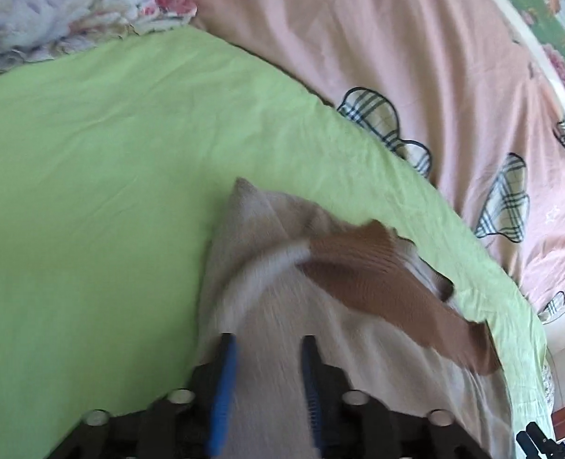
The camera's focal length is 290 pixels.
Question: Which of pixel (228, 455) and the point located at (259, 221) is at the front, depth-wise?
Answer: pixel (228, 455)

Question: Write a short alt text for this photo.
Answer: A folded grey-brown piece of fabric lies on a green sheet in front of a robot gripper.

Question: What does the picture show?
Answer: A gripper's dark fingers point toward a greyish-brown cloth item with a darker brown section, lying on a light green sheet with pink and floral fabrics behind it.

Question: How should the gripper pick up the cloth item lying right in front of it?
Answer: Pinch a raised fold gently, then lift slowly.

